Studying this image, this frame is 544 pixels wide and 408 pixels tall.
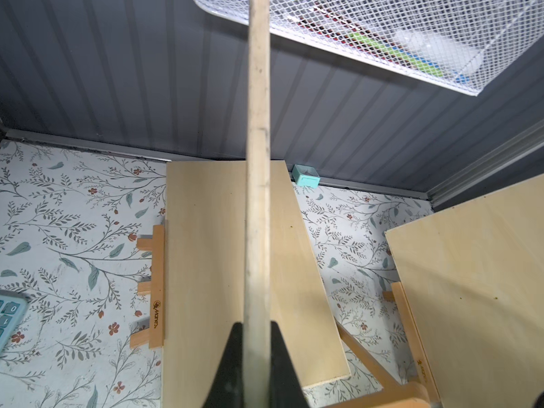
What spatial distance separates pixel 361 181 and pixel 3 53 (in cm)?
82.5

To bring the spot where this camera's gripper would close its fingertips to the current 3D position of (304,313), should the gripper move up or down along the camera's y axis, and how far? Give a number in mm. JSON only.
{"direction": "down", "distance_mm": 139}

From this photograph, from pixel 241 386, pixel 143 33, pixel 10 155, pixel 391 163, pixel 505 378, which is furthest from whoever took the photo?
pixel 391 163

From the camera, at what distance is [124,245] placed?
1.359 feet

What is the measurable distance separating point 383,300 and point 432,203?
1.357ft

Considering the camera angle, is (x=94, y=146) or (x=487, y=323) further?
(x=94, y=146)

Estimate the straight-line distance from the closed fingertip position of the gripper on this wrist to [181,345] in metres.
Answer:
0.316

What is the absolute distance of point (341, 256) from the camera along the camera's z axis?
559 mm

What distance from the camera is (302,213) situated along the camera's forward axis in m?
0.578

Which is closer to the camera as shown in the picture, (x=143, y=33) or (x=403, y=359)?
(x=143, y=33)

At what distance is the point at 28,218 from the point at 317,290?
1.818 ft

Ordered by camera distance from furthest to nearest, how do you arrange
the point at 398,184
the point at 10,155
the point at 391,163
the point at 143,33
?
the point at 398,184, the point at 391,163, the point at 10,155, the point at 143,33

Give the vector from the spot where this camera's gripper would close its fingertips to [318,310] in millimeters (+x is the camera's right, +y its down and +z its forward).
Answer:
(92, 138, 346)

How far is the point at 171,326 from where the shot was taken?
34.6cm

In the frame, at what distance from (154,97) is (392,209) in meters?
0.662

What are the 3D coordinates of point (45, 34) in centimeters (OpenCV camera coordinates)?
(-35.3, -24.7, 32.5)

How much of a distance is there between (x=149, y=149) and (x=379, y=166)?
2.004 ft

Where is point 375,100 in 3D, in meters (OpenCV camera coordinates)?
(0.208, -0.197, 0.484)

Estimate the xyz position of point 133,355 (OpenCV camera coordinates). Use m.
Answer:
(-0.224, 0.227, 0.349)

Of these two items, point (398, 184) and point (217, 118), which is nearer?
point (217, 118)

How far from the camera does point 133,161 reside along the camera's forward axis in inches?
19.64

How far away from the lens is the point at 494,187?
0.675 metres

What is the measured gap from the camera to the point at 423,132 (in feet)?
1.873

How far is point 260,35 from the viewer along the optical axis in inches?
3.37

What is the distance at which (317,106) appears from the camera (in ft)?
1.589

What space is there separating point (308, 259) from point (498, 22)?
0.406 metres

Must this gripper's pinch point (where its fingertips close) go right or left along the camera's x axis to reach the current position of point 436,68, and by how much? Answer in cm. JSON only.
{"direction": "right", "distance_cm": 21.3}
